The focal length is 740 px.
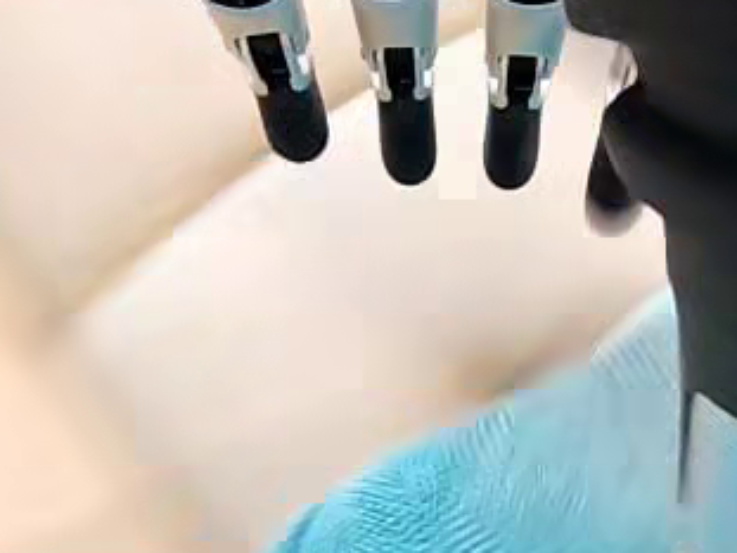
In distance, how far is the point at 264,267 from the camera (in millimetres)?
353

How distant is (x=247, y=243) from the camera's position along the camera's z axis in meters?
0.360

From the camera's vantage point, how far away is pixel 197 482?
305 millimetres

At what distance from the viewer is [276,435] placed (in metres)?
0.312

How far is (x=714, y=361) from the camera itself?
0.074 metres

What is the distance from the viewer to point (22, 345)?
0.351 m

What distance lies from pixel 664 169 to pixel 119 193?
35.4cm

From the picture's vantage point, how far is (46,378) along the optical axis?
1.120 feet

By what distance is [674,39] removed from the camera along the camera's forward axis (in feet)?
0.171

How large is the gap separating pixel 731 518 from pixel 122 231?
32.6 cm

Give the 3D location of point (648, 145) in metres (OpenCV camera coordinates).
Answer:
(0.023, -0.011, 0.059)

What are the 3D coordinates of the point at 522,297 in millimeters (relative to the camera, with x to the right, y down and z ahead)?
(70, 10, 330)

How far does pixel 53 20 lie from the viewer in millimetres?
421

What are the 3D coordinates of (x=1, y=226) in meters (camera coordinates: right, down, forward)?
(-0.172, -0.023, 0.378)
